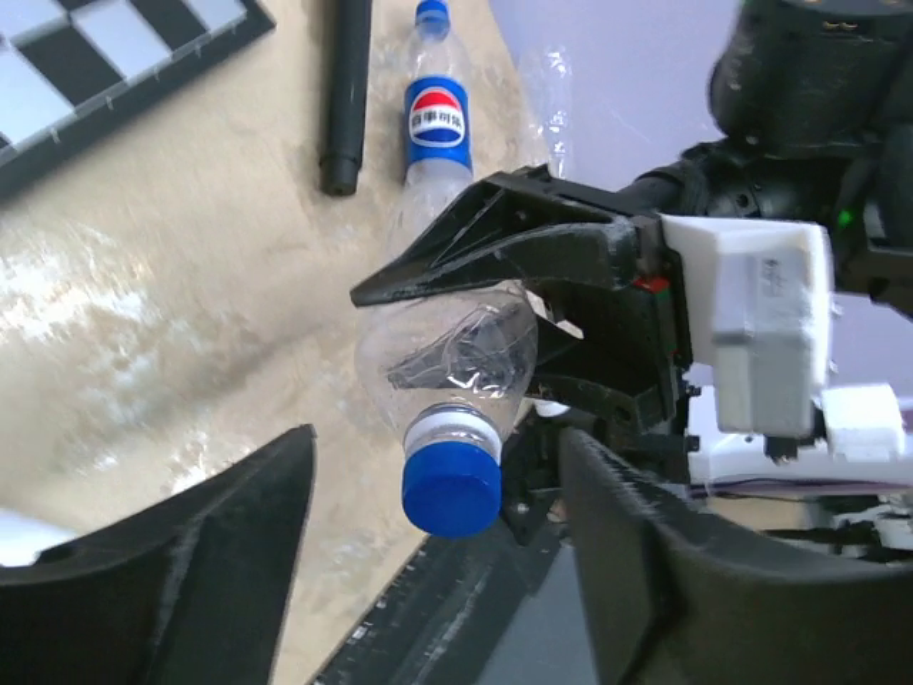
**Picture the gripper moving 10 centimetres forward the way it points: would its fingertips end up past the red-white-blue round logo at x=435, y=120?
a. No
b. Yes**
a

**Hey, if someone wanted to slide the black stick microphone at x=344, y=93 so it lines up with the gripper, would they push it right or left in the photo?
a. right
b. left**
a

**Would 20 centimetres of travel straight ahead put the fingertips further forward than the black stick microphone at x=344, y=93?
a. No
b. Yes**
a

